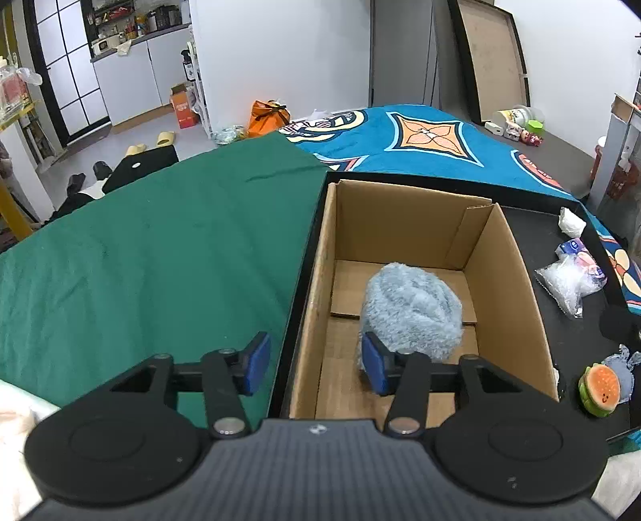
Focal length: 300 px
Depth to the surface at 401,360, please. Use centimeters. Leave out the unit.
9.9
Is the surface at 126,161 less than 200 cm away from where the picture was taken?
Yes.
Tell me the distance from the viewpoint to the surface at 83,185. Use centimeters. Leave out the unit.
143.2
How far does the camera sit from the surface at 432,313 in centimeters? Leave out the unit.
18.7
